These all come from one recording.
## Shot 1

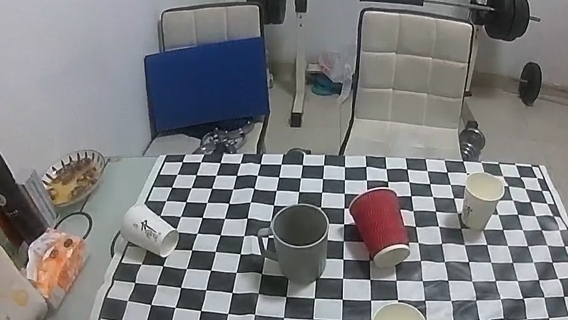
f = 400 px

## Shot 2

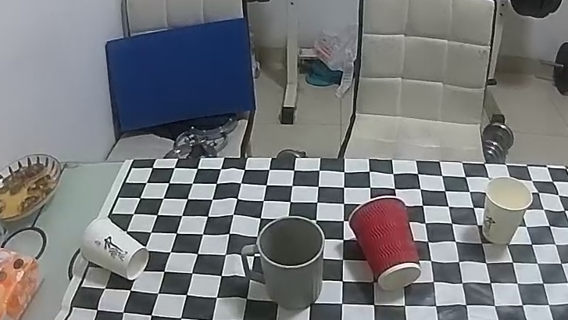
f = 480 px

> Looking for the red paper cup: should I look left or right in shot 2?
Right
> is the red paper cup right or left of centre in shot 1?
Right
